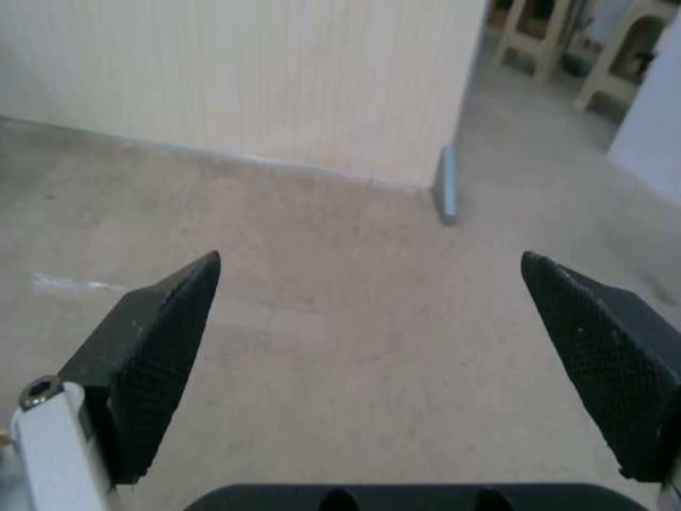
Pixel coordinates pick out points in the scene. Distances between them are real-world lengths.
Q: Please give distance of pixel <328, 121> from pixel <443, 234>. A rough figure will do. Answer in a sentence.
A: My estimate is 36 cm.
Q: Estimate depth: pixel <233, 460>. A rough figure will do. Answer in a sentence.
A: It's about 45 cm away.
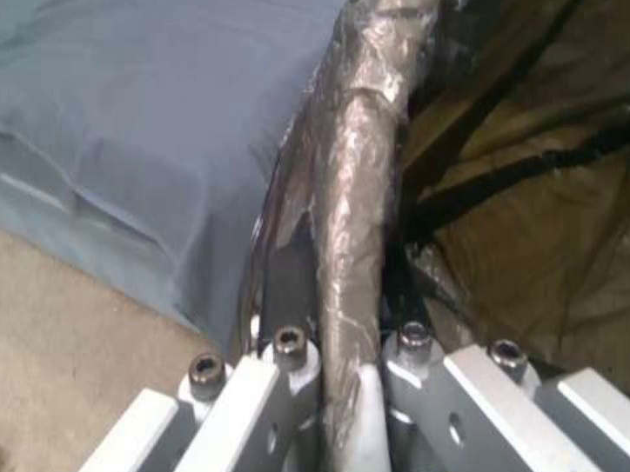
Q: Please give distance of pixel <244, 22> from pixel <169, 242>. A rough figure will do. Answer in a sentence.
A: My estimate is 32 cm.
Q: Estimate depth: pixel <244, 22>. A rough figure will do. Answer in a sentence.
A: It's about 66 cm away.
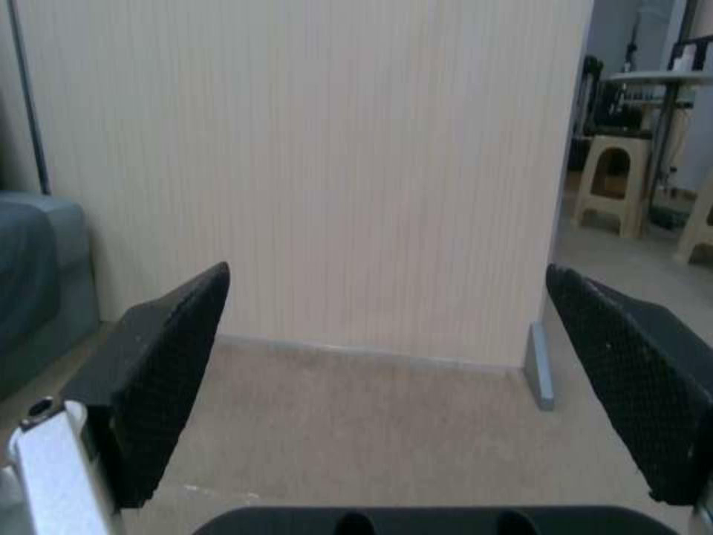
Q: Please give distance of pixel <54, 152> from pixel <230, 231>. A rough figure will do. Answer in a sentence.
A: My estimate is 48 cm.
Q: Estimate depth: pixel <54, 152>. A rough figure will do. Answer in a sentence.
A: It's about 94 cm away.
